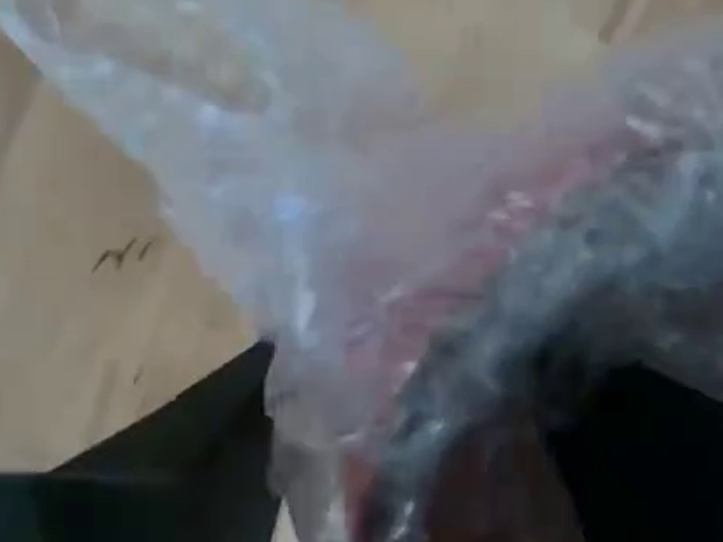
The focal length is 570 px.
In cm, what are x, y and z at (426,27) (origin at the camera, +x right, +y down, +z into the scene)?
(1.5, -5.7, 13.2)

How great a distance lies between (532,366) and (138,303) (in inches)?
3.69

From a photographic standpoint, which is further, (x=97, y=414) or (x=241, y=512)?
(x=97, y=414)

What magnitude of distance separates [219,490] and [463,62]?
110 millimetres

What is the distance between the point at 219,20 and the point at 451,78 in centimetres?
5.4

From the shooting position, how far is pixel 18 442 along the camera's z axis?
139 mm

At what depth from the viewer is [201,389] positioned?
7.6 centimetres

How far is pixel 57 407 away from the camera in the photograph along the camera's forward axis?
0.139 m

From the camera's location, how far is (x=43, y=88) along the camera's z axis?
123mm

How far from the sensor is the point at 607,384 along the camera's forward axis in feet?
0.268

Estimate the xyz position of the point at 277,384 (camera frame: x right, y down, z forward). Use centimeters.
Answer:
(-1.2, 1.6, 8.3)

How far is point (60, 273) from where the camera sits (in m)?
0.132

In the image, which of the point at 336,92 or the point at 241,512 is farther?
the point at 336,92

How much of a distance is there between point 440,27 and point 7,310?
120 mm

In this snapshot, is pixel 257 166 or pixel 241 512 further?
pixel 257 166

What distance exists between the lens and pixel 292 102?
0.127 metres

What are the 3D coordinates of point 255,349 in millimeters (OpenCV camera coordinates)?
(-17, 12, 91)

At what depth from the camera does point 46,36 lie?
120 mm

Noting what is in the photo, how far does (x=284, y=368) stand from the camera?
0.087 meters

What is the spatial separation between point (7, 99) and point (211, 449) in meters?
0.103
